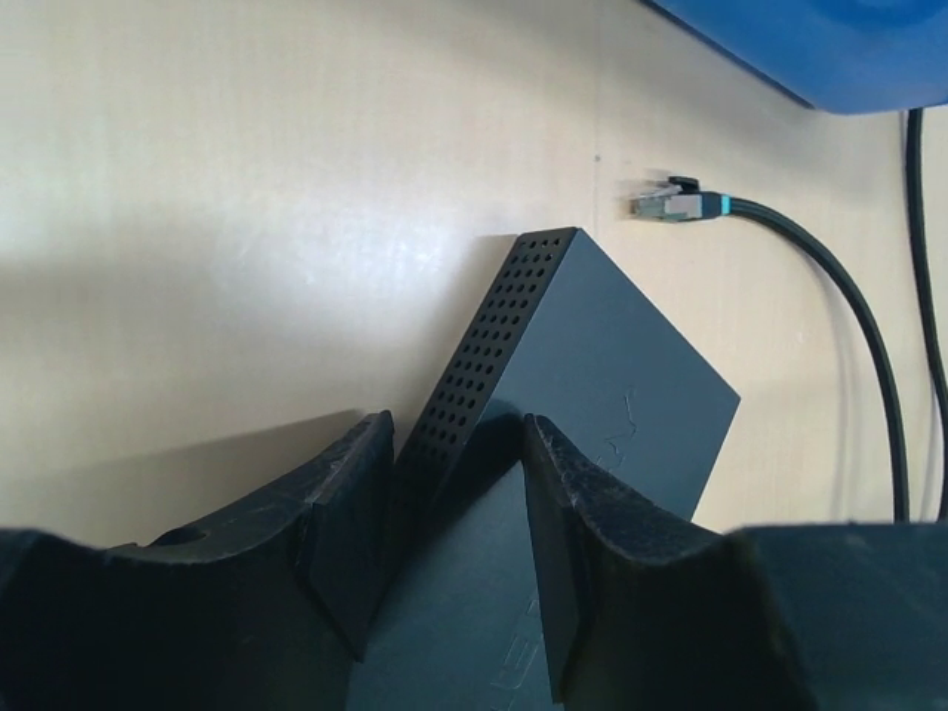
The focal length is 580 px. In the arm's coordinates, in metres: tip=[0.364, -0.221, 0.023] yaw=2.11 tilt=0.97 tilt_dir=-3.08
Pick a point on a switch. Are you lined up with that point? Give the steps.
Switch: pixel (622, 385)
Going straight down, the gripper lands at: (455, 426)
Error right in the picture ~ 0.052 m
Error up in the picture ~ 0.009 m
Picture right, in the arm's axes = (cos(yaw), sin(yaw)) = (cos(2.11), sin(2.11)) = (-0.513, 0.858)
Picture up, in the arm's axes = (-sin(yaw), cos(yaw)) = (-0.858, -0.513)
Move = error right * picture right + error up * picture up = 0.052 * (-0.513, 0.858) + 0.009 * (-0.858, -0.513) = (-0.034, 0.040) m
New position = tip + move = (0.364, -0.221) + (-0.034, 0.040) = (0.330, -0.181) m
Length of the move = sqrt((-0.034)**2 + 0.040**2) = 0.052 m
Lined up (within 0.02 m)? 0.052 >= 0.02, so no
